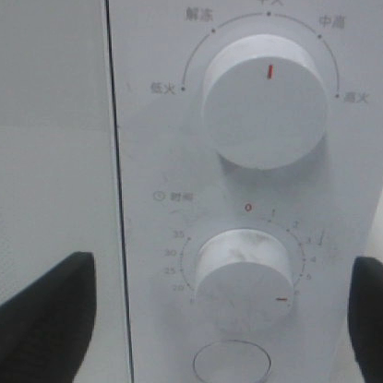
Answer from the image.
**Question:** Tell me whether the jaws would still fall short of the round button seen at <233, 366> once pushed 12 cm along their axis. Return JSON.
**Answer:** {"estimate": false}

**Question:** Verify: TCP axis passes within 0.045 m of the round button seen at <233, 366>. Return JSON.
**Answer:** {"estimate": false}

